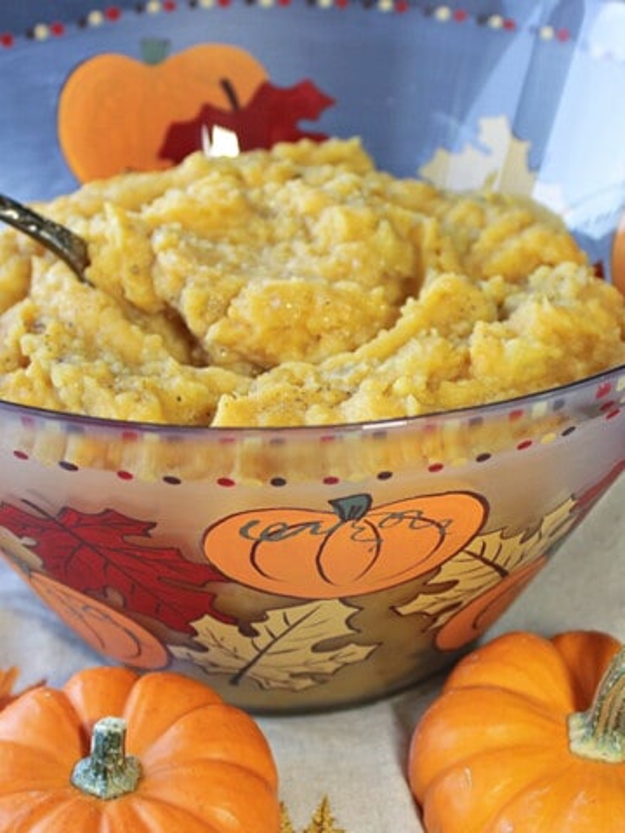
### For a two-finger grasp, how wide is the pumpkin stem seen at column 108, row 762 in centimetres? Leave out the unit.
1.6

### Find the depth of the pumpkin stem seen at column 108, row 762. Measure in centimetres. Leave out the unit.
50.7

